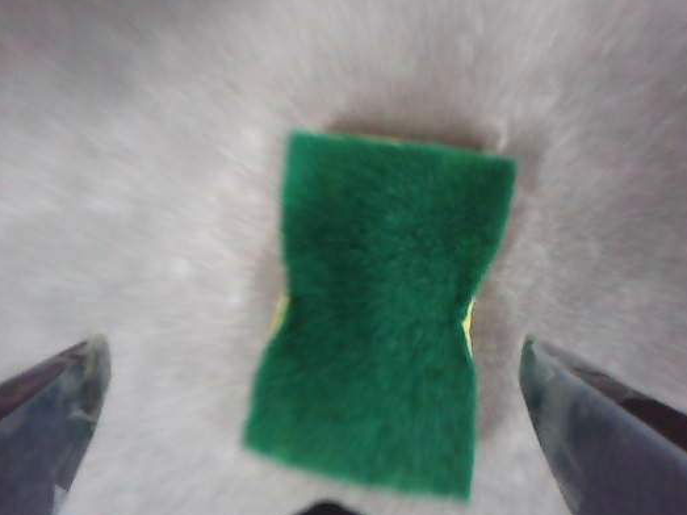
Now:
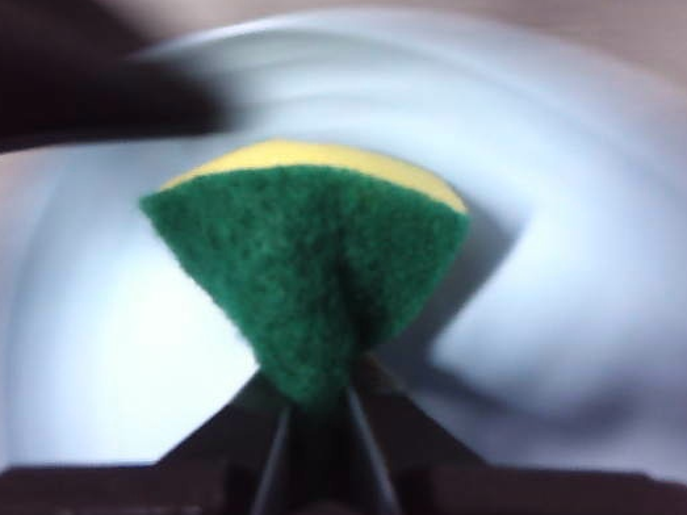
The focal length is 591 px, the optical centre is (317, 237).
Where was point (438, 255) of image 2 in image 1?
moved
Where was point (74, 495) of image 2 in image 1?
on the gripper
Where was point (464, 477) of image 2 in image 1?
on the gripper
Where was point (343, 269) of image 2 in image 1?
moved
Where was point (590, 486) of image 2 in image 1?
on the gripper
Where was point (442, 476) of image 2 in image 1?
on the gripper
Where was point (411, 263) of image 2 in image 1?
moved
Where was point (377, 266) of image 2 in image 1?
moved
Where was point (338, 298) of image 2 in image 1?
moved
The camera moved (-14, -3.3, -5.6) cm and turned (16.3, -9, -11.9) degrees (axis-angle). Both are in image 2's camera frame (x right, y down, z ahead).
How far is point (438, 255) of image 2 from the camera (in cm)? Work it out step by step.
In image 1: it moved, so can't triangulate
Estimated depth ≈ 17.7 cm
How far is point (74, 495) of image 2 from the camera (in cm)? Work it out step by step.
In image 1: it moves with the camera, so can't triangulate
Estimated depth ≈ 7.3 cm
